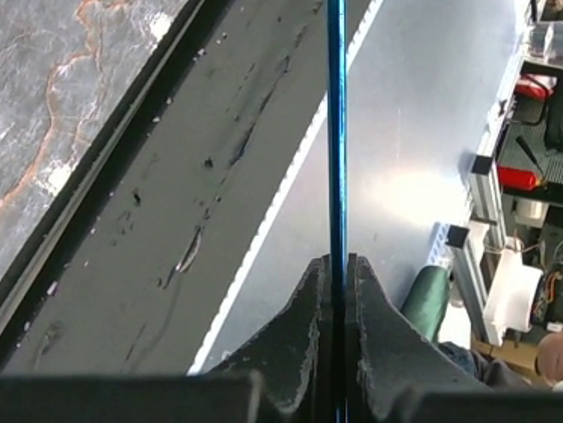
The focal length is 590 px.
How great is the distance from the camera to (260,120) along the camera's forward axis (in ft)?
1.18

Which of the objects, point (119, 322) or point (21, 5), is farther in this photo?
point (119, 322)

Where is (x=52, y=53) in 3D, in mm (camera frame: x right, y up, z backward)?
(-89, 62, -239)

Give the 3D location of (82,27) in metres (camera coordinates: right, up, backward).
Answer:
(-0.081, 0.075, -0.247)

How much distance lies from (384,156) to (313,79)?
0.510 ft

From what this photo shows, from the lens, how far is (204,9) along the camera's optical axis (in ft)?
1.00

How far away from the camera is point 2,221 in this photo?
0.785 ft

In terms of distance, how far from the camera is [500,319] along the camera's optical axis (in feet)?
3.15

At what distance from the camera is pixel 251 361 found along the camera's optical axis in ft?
0.27

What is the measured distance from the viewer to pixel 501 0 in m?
0.76

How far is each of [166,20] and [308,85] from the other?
133 millimetres

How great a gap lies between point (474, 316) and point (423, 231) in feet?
1.12

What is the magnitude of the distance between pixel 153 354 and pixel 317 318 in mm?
245

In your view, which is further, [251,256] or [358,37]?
[358,37]

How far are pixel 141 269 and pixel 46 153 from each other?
0.08 meters

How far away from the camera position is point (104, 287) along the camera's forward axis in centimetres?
28.9

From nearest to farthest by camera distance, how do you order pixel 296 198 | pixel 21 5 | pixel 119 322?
pixel 21 5 < pixel 119 322 < pixel 296 198

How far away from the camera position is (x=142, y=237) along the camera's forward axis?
0.991 feet

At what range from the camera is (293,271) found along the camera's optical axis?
0.44m

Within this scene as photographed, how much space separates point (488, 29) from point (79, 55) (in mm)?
617

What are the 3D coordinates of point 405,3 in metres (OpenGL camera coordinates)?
(0.107, 0.181, -0.500)

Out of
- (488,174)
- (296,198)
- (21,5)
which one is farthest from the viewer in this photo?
(488,174)

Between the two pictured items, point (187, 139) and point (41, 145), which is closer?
point (41, 145)
